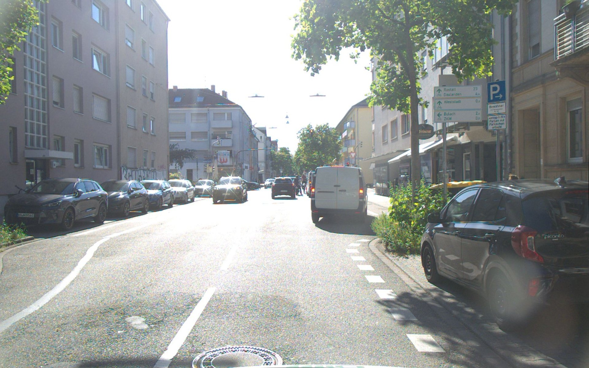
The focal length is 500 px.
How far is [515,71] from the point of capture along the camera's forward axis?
16919 mm

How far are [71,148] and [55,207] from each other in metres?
11.3

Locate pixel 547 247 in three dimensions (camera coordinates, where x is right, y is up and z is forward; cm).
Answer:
(241, -61, 480)

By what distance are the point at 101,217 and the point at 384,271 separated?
1336 centimetres

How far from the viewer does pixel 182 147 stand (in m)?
78.6

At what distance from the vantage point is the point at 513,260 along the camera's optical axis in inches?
197

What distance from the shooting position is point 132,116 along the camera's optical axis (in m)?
36.2

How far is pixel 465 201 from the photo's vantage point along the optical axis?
6.52m

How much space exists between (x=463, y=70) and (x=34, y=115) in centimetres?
1941

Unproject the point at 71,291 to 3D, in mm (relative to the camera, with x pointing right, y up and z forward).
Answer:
(-3337, -1542, 7249)

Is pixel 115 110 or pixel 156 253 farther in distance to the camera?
pixel 115 110

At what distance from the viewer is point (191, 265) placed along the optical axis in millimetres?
8866

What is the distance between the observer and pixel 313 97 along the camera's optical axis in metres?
42.6

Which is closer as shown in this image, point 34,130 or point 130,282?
point 130,282

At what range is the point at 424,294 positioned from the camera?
6909mm

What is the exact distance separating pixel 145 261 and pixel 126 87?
28021 mm

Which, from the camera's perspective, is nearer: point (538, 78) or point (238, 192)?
point (538, 78)

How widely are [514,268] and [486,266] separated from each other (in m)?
0.53

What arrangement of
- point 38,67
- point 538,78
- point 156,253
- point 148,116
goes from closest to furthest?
point 156,253
point 538,78
point 38,67
point 148,116

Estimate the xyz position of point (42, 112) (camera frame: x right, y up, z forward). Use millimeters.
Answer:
(-11975, 3039, 23066)

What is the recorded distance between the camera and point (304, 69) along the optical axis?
44.0ft

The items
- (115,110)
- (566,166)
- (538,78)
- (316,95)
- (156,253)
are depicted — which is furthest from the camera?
(316,95)

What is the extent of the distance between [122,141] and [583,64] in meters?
28.5
